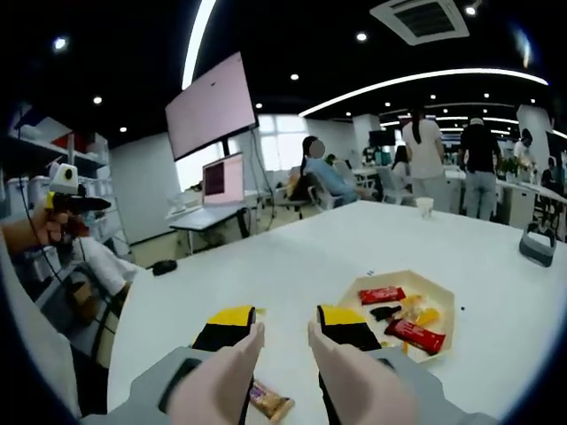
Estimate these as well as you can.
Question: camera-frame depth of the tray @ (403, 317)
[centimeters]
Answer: 21.8 centimeters

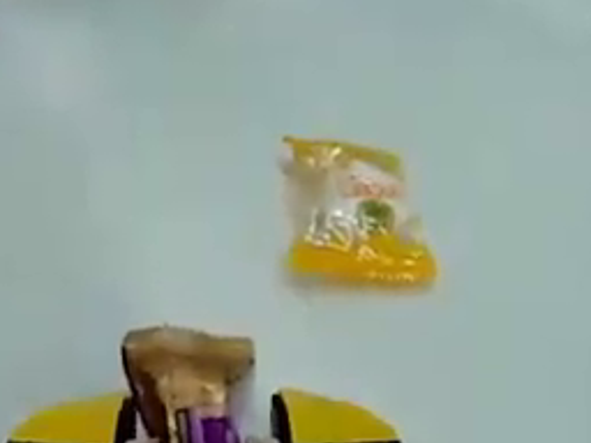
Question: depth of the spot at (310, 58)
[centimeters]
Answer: 28.3 centimeters

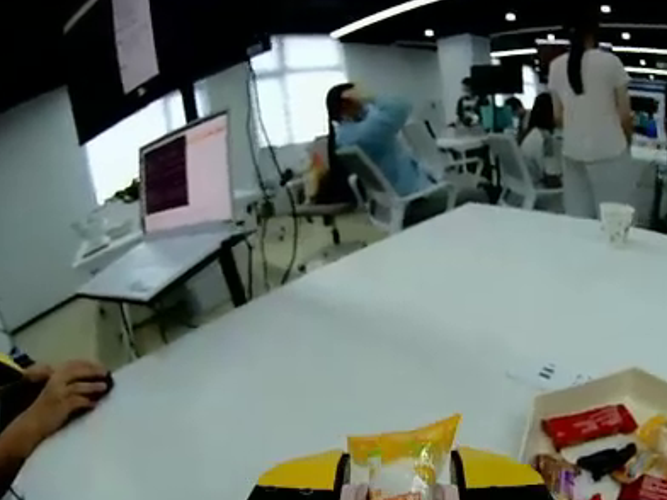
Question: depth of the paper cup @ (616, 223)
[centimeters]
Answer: 54.1 centimeters

